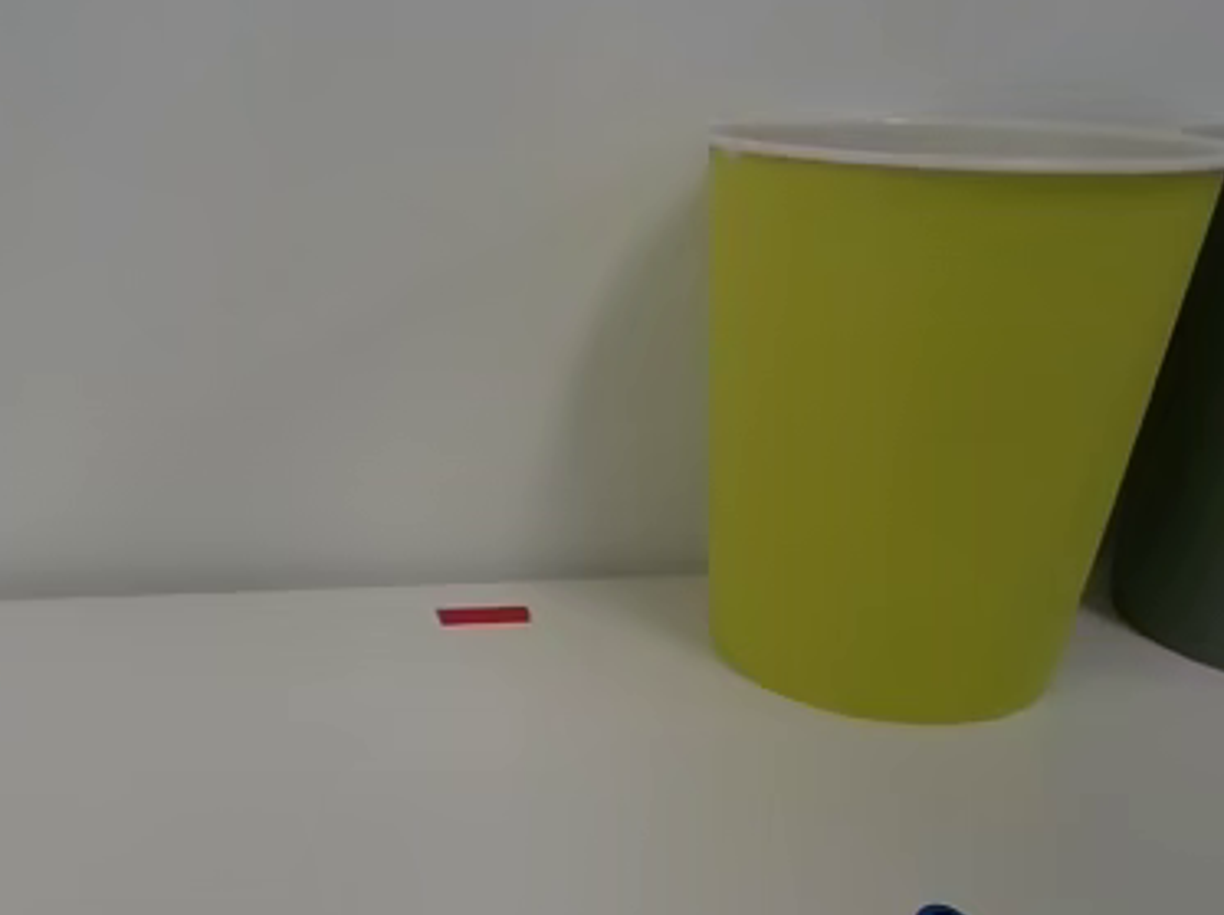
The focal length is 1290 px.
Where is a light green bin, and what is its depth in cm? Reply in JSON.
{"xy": [956, 424], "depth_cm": 47.0}
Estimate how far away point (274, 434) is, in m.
0.637
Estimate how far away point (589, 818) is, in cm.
46.7
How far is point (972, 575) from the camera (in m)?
0.501
